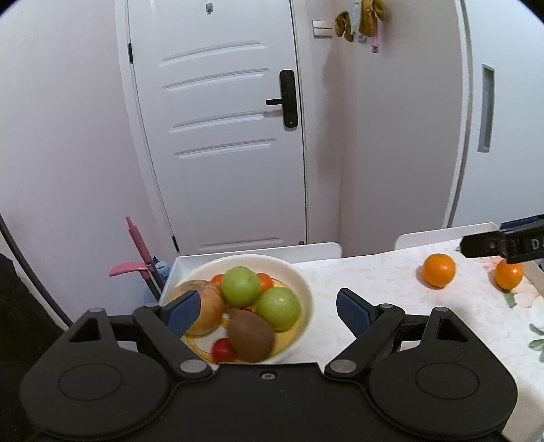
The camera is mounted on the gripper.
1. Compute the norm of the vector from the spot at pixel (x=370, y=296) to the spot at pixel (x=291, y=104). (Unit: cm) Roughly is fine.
98 centimetres
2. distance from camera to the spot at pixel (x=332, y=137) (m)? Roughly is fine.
1.14 metres
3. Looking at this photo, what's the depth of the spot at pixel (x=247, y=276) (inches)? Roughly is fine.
12 inches
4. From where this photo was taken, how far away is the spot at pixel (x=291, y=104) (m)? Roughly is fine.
1.04 metres
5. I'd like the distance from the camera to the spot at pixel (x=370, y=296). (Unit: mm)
345 millimetres
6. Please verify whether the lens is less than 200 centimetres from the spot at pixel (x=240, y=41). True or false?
True
